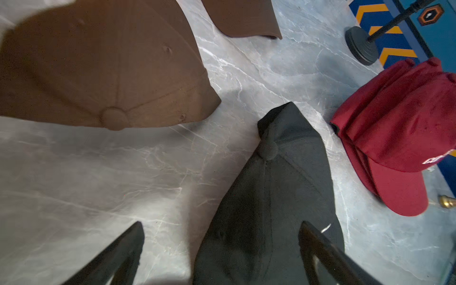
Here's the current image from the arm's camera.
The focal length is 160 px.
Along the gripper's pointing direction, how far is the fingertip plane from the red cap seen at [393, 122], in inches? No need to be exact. 7in in the pointing direction.
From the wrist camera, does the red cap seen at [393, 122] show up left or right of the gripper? I'd say right.
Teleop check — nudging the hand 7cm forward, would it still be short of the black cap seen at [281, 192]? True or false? False.
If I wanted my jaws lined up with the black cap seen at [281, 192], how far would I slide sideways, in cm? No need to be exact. Around 4cm right.
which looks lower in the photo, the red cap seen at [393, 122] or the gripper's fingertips The gripper's fingertips are lower in the photo.
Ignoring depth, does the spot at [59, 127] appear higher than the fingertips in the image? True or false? True.
